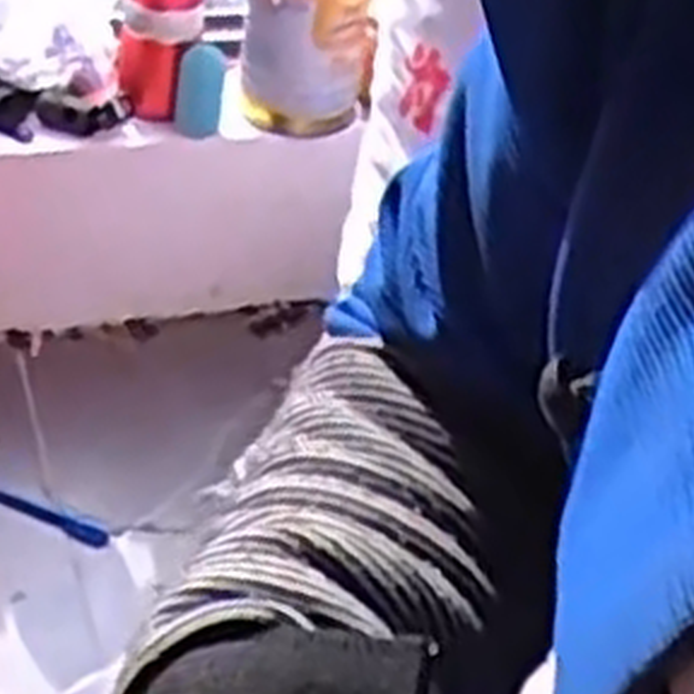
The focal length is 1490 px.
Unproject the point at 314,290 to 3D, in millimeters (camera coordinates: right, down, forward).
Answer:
(-36, -62, 1646)

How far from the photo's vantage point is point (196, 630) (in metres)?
0.30

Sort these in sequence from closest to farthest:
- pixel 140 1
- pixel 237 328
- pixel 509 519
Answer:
pixel 509 519 → pixel 140 1 → pixel 237 328

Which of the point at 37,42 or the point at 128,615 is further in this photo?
the point at 37,42

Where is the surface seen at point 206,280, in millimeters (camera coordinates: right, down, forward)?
(-150, -70, 1587)

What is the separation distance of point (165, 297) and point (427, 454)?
49.70 inches

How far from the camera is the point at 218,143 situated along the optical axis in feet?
4.90

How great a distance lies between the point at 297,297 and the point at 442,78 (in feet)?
1.88

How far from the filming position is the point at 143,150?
4.806 ft

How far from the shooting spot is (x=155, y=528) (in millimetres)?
1357

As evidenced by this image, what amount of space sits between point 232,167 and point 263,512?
1218mm

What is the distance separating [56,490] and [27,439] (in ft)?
0.21

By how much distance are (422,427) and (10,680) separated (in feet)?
3.12

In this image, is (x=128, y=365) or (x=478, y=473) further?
(x=128, y=365)

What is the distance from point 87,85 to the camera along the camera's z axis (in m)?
1.47

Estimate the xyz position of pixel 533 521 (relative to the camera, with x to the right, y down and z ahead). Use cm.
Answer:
(3.9, 3.7, 32.7)

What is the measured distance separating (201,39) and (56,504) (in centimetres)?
48.1

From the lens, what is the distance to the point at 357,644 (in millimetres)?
292

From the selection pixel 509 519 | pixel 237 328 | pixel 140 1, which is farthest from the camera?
pixel 237 328

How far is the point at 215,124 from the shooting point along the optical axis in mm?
1491

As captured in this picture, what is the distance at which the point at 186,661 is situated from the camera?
294mm

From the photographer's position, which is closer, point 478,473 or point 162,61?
point 478,473

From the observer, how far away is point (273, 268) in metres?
1.61
